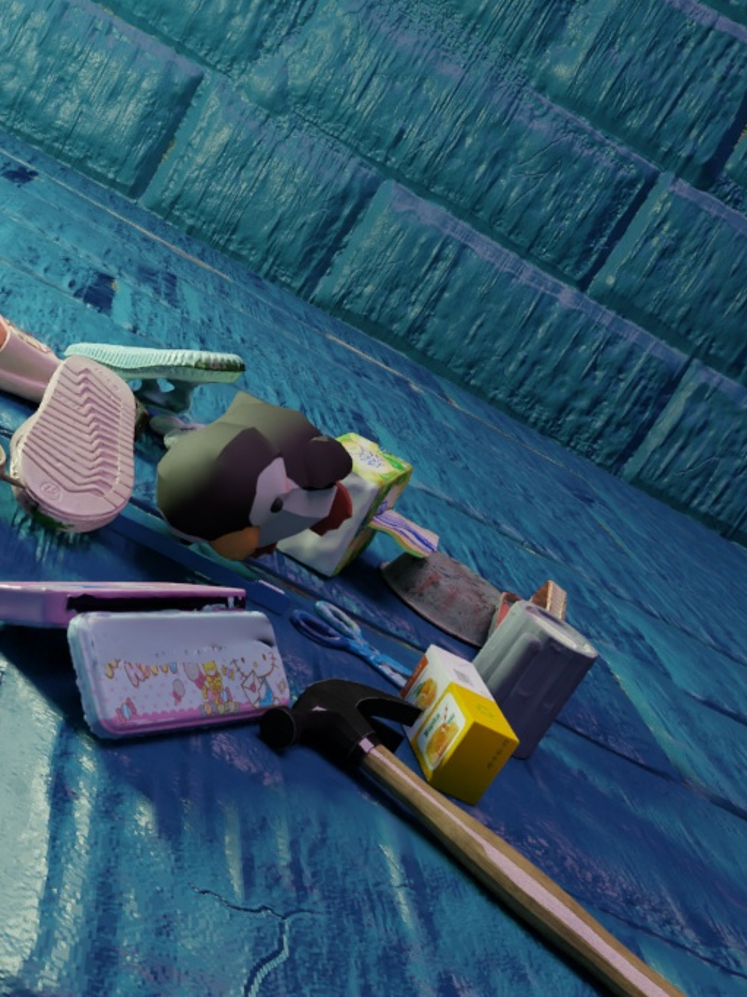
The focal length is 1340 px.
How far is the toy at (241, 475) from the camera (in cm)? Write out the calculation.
Edge pixels: (155, 473), (350, 473)
Actual size across the line of sight ~ 15.6 cm
Size in pixels = 350 - 155 = 195 px
Depth = focal length * actual size / size in pixels = 1340 * 15.6 / 195 = 107.2 cm
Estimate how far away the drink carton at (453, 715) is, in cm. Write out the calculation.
Edge pixels: (417, 665), (489, 787)
Actual size across the line of sight ~ 10.5 cm
Size in pixels = sqrt((489 - 417)**2 + (787 - 665)**2) = 142 px
Depth = focal length * actual size / size in pixels = 1340 * 10.5 / 142 = 99.1 cm
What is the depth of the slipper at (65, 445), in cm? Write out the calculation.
Edge pixels: (72, 356), (72, 533)
Actual size across the line of sight ~ 14.2 cm
Size in pixels = 533 - 356 = 177 px
Depth = focal length * actual size / size in pixels = 1340 * 14.2 / 177 = 107.5 cm
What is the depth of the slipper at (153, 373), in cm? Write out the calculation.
Edge pixels: (64, 353), (245, 366)
Actual size across the line of sight ~ 18.6 cm
Size in pixels = sqrt((245 - 64)**2 + (366 - 353)**2) = 181 px
Depth = focal length * actual size / size in pixels = 1340 * 18.6 / 181 = 137.7 cm
